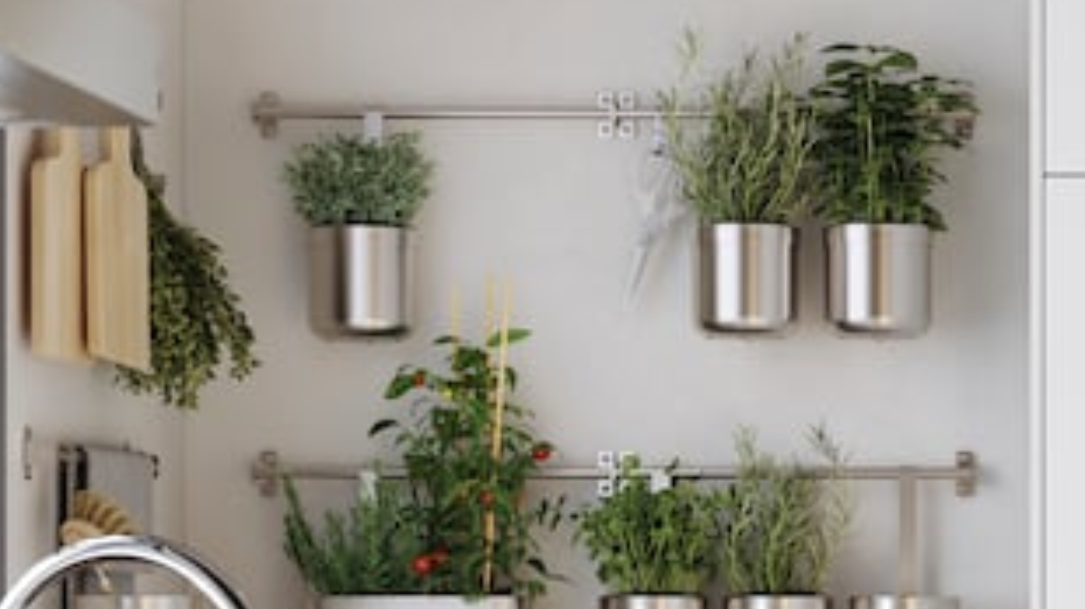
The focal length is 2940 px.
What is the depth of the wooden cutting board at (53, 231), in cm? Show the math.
Opposite edges: (53, 129), (53, 360)
Physical span ≈ 21.7 cm
Apparent span = 360 - 129 = 231 px
Distance from the camera = focal length × physical span / apparent span = 2940 × 21.7 / 231 = 276.2 cm
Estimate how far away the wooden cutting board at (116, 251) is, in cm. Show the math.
Opposite edges: (114, 129), (119, 371)
Physical span ≈ 23.5 cm
Apparent span = √((119 - 114)² + (371 - 129)²) = 242 px
Distance from the camera = focal length × physical span / apparent span = 2940 × 23.5 / 242 = 285.5 cm
